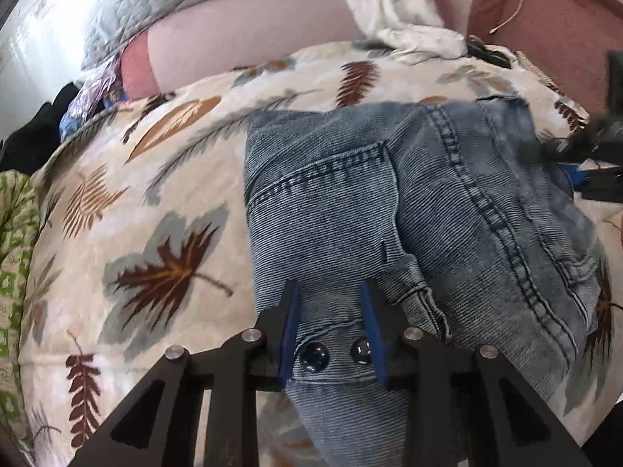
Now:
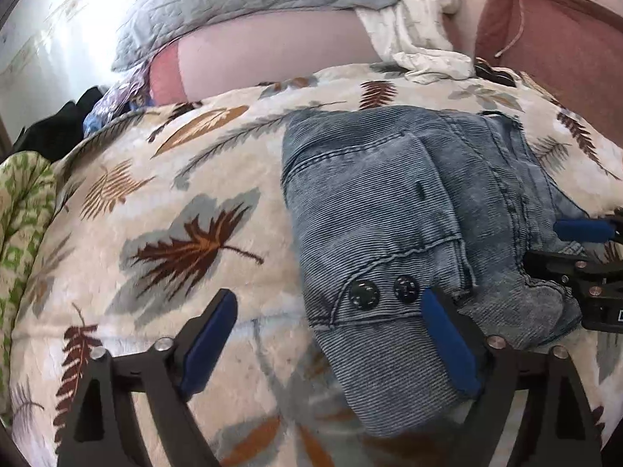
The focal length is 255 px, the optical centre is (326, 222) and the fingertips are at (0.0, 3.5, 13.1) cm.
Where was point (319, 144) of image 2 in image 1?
[281, 162]
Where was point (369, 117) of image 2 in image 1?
[336, 125]
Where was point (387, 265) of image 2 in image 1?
[347, 329]
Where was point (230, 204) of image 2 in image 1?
[199, 224]
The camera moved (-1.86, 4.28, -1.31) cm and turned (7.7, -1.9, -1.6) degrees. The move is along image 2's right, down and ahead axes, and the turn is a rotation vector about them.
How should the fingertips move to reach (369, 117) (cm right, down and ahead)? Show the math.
Match in image 1: (336, 125)
Lens distortion: too large to triangulate
Depth ~ 18.0 cm
Right of the camera ~ 3.2 cm
Down from the camera ~ -7.9 cm
From the fingertips = (right, down, depth) - fingertips = (3.2, -7.9, 18.0) - (0.0, 3.5, 13.1) = (3.2, -11.4, 4.9) cm
Between the fingers? no
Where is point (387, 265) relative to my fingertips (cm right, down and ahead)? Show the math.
Match in image 1: (347, 329)
Lens distortion: small
With the camera's turn undone = (347, 329) rotated by (-7.7, 1.9, 1.6) degrees = (354, 373)
Disparity in y = 373 - 265 = 108 px
Pixels from centre = 373 - 222 = 151 px
Depth = (focal length * move down - pixels from centre * move ahead) / disparity = (255 * 4.28 - 151 * (-1.31)) / 108 = (1091.4 - (-197.81)) / 108 = 1289.21 / 108 = 11.9 cm
Right of the camera = (x - centre x) * depth / focal length = (387 - 326) * 11.9 / 255 = 2.8 cm
Down from the camera = (y - centre y) * depth / focal length = (265 - 222) * 11.9 / 255 = 2.0 cm
From the fingertips = (right, down, depth) - fingertips = (2.8, 2.0, 11.9) - (0.0, 3.5, 13.1) = (2.8, -1.5, -1.2) cm
Between the fingers? maybe
